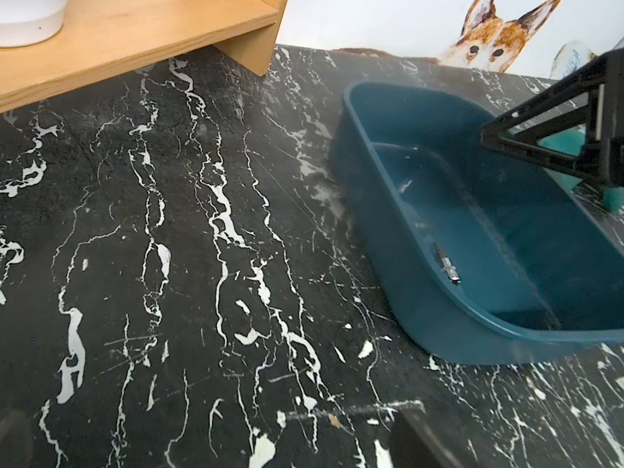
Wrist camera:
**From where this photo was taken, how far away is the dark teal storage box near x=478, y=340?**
26 cm

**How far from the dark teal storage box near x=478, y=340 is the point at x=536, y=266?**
14 cm

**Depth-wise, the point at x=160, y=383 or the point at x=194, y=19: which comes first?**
the point at x=160, y=383

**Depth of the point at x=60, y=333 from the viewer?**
20 cm

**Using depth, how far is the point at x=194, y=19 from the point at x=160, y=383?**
30 cm

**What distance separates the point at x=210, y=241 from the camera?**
28 cm

